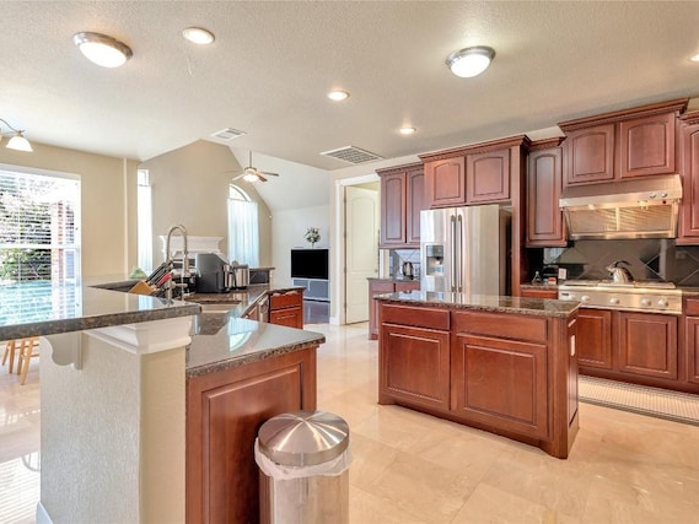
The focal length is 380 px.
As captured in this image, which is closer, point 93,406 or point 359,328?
point 93,406

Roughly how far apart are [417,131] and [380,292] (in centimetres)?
207

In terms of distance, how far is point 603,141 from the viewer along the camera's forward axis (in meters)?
3.54

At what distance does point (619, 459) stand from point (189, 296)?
2969 mm

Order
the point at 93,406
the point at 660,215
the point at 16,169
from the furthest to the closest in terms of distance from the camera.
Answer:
the point at 16,169
the point at 660,215
the point at 93,406

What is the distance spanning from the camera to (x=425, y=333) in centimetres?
266

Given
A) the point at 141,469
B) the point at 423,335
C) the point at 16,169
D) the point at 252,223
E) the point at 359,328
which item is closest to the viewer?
the point at 141,469

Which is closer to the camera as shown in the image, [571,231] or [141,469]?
[141,469]

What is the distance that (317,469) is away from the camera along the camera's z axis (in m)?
1.13

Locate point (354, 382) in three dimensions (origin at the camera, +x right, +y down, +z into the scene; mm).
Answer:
(43, 1104, 3464)

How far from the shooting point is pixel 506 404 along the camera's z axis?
2338mm

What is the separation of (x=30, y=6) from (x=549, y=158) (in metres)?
4.22

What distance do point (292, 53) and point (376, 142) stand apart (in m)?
2.21

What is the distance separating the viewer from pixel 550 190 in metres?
3.89

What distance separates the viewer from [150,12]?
205 centimetres

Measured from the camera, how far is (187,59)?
8.36 ft

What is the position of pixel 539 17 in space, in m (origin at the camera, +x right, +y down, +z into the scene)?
(1.09, -1.39, 2.18)

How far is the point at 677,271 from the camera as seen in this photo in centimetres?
357

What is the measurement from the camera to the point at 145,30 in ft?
7.24

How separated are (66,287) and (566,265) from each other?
4349 mm

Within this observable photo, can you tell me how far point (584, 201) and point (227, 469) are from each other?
372 cm

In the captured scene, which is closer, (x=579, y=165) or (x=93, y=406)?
(x=93, y=406)

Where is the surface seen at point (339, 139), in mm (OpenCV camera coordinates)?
(-118, -1443, 4444)
